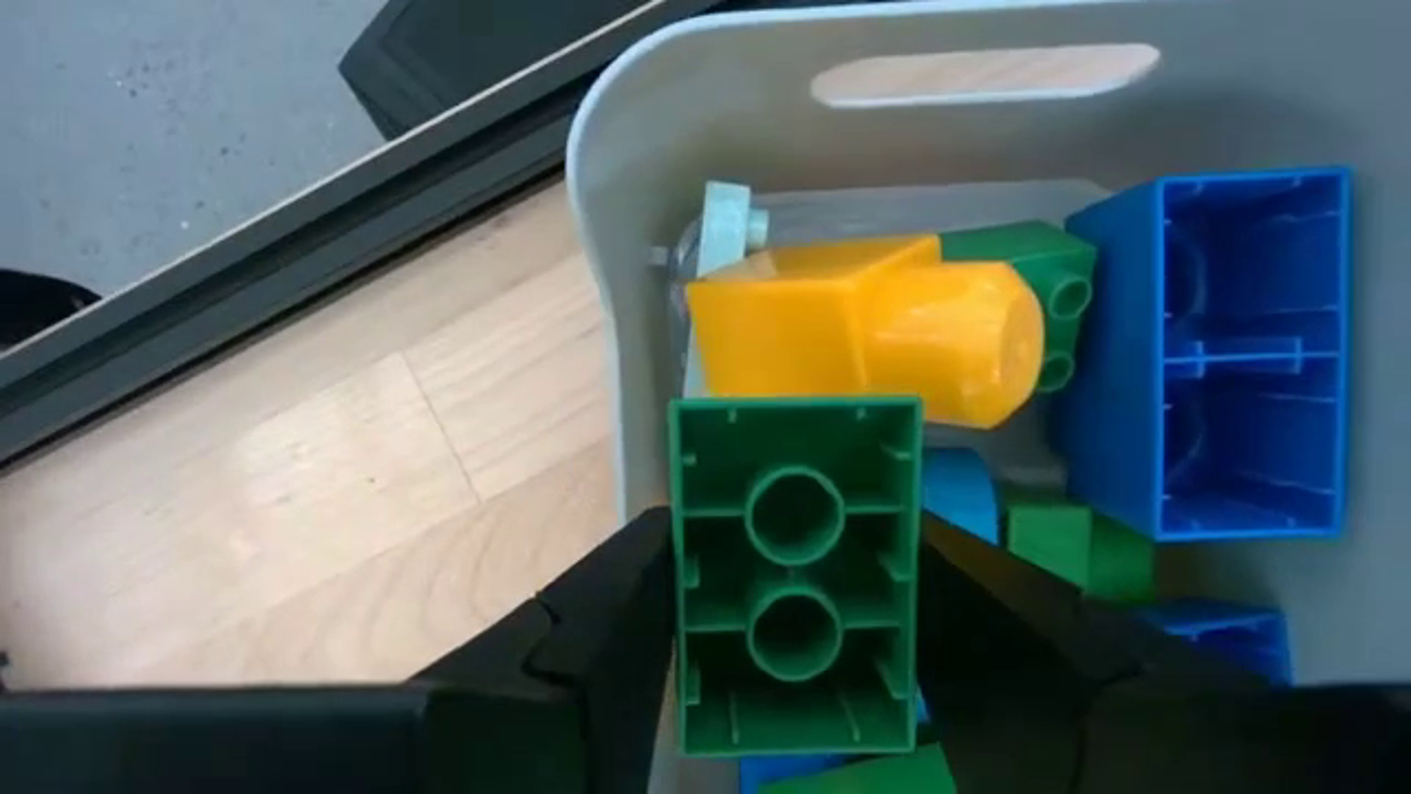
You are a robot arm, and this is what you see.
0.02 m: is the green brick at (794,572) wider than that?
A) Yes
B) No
A

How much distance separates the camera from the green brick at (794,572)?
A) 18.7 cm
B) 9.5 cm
B

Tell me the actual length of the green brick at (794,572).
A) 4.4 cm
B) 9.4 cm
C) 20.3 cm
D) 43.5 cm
A

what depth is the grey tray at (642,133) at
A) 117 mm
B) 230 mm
A

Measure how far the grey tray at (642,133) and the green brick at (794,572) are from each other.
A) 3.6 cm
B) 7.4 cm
B

